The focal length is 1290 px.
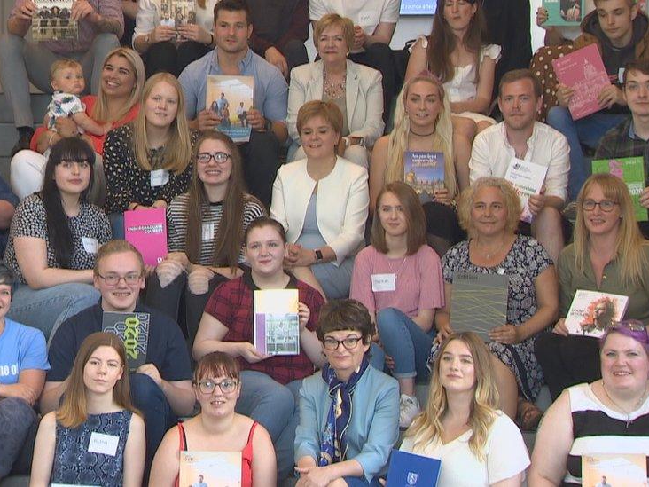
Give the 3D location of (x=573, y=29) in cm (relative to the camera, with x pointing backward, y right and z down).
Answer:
(-732, 140, -120)

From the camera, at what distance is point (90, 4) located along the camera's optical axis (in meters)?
7.08

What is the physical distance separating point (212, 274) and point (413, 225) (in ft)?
2.91

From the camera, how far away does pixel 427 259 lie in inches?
218

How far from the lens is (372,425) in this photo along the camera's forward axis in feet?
15.2

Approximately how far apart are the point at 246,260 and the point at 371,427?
4.31ft

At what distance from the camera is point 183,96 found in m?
6.27

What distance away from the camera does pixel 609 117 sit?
21.6ft

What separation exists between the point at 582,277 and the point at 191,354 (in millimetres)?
1662

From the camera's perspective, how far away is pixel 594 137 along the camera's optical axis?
21.7 ft

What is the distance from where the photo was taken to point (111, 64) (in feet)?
21.5

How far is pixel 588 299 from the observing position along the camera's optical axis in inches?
201

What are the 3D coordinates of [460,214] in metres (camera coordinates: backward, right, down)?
(-5.78, 0.61, -0.13)

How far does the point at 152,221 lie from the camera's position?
5703 millimetres

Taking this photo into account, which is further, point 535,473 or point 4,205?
point 4,205

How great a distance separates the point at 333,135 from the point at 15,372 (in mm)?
2084

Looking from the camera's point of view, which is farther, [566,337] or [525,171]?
[525,171]

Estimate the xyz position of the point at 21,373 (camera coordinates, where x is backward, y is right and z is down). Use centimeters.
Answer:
(-487, -115, 49)

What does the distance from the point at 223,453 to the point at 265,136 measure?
2555 millimetres

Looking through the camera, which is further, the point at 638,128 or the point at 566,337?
the point at 638,128

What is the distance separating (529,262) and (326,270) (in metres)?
0.95
